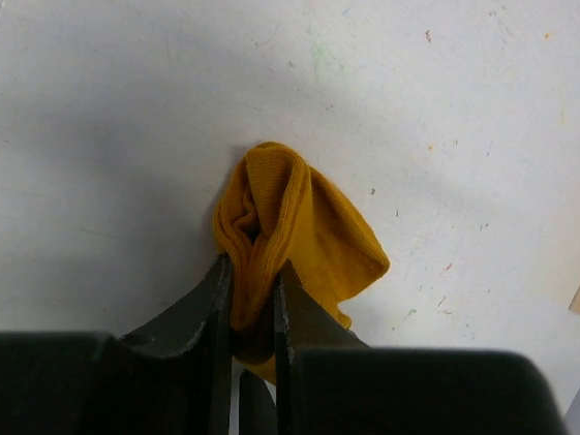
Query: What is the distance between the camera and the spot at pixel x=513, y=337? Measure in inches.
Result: 15.1
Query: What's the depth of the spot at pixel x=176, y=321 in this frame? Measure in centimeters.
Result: 8.5
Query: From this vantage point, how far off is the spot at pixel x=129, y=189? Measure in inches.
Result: 5.2
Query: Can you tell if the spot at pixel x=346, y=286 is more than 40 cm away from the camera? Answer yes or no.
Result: No.
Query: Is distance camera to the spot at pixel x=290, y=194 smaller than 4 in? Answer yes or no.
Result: No.
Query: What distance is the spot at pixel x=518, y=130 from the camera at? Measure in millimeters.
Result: 261
